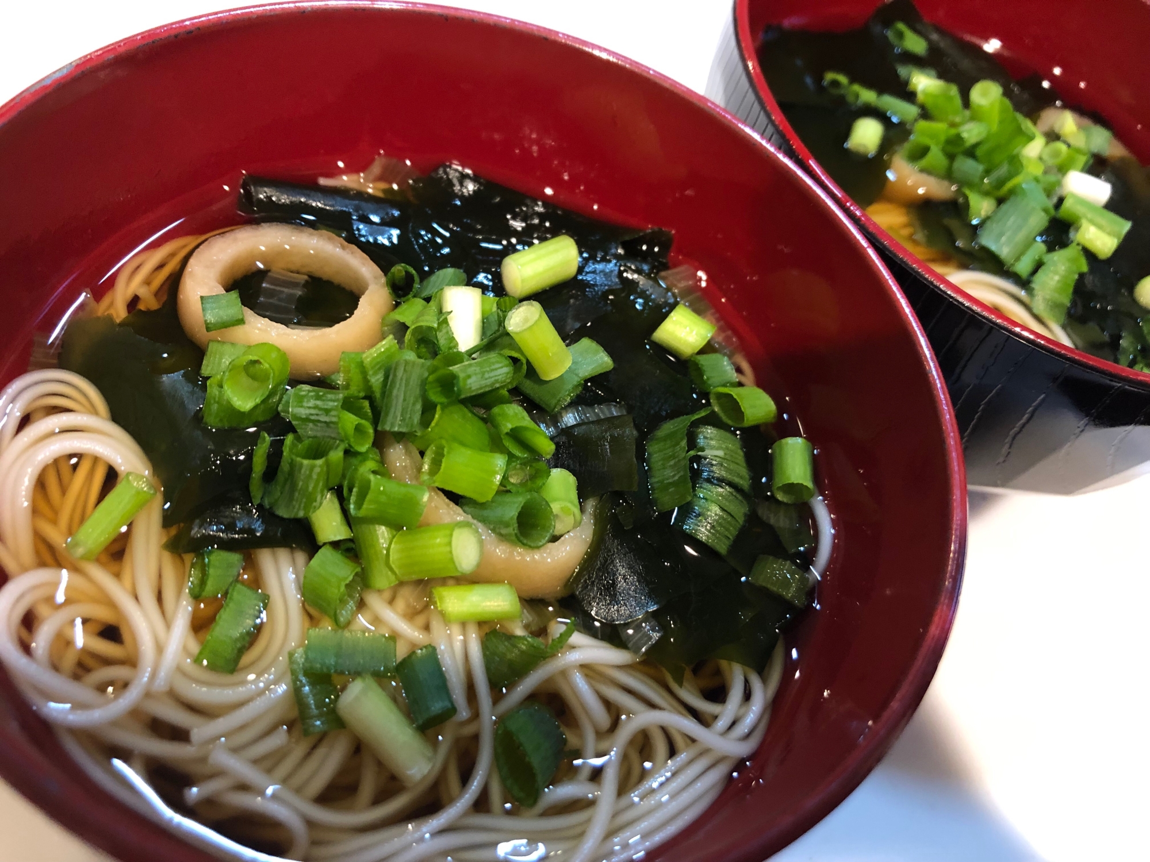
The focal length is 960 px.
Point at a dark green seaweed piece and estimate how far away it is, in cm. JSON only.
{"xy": [163, 406], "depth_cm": 13.1}
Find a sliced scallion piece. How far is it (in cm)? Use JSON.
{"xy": [385, 730], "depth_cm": 12.0}
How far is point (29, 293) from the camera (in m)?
0.14
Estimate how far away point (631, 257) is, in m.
0.17
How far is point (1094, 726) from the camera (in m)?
0.15
